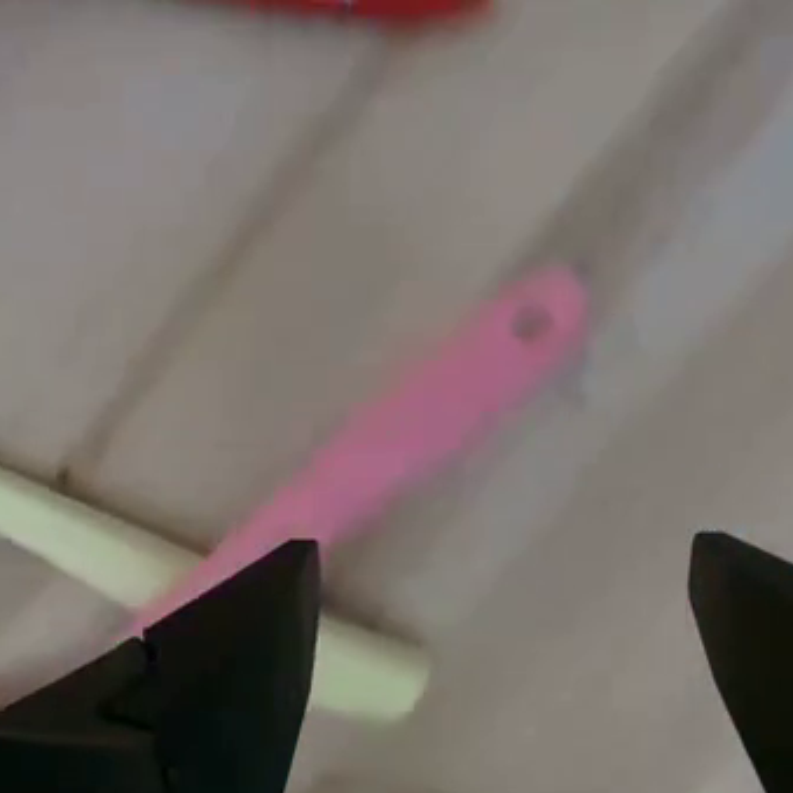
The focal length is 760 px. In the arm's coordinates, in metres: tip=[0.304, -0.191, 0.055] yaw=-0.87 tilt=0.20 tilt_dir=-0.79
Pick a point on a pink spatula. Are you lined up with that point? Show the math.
Pink spatula: at (403, 440)
Spot straight below the gripper: (424, 431)
Gap right in the picture ≈ -0.005 m
Gap up in the picture ≈ -0.001 m
Picture right, in the arm's axes = (cos(yaw), sin(yaw)) = (cos(-0.87), sin(-0.87)) = (0.645, -0.764)
Picture up, in the arm's axes = (-sin(yaw), cos(yaw)) = (0.764, 0.645)
Move = gap right × picture right + gap up × picture up = -0.005 × (0.645, -0.764) + (-0.001) × (0.764, 0.645) = (-0.004, 0.003) m
Target = tip + move = (0.304, -0.191) + (-0.004, 0.003) = (0.300, -0.188) m
Distance to move = √((-0.004)² + 0.003²) = 0.005 m
Lined up (within 0.02 m)? 0.005 < 0.02, so yes
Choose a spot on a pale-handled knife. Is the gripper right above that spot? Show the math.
Pale-handled knife: at (29, 520)
Spot straight below the gripper: (424, 431)
Gap right in the picture ≈ -0.084 m
Gap up in the picture ≈ -0.016 m
Picture right, in the arm's axes = (cos(yaw), sin(yaw)) = (cos(-0.87), sin(-0.87)) = (0.645, -0.764)
Picture up, in the arm's axes = (-sin(yaw), cos(yaw)) = (0.764, 0.645)
Move = gap right × picture right + gap up × picture up = -0.084 × (0.645, -0.764) + (-0.016) × (0.764, 0.645) = (-0.066, 0.054) m
Target = tip + move = (0.304, -0.191) + (-0.066, 0.054) = (0.238, -0.137) m
Distance to move = √((-0.066)² + 0.054²) = 0.085 m
Lined up (within 0.02 m)? 0.085 ≥ 0.02, so no
